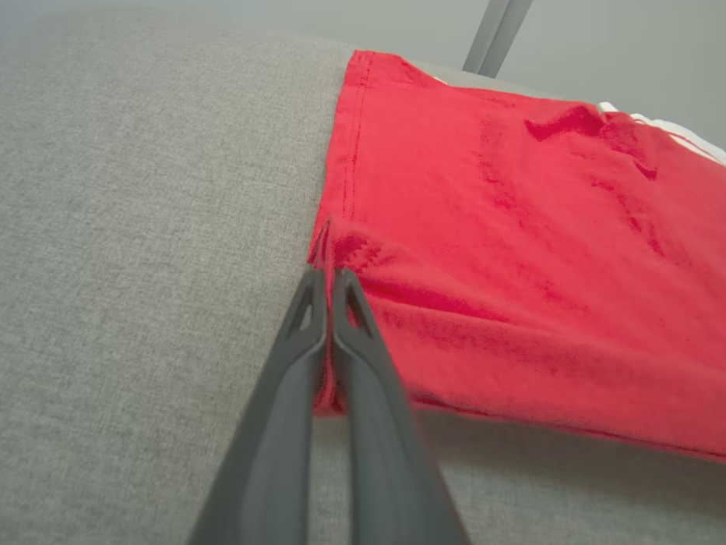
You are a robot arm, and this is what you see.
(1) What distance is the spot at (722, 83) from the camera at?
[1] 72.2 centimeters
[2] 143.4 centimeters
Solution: [1]
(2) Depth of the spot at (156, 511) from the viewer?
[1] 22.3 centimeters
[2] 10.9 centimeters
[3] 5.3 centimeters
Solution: [2]
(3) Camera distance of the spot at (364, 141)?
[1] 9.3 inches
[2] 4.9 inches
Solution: [1]
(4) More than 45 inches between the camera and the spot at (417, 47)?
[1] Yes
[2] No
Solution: [2]
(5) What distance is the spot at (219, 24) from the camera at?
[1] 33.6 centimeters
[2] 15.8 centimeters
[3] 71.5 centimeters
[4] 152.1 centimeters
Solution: [1]
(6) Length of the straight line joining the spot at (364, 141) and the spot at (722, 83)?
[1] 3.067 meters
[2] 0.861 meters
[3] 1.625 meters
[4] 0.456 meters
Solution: [2]
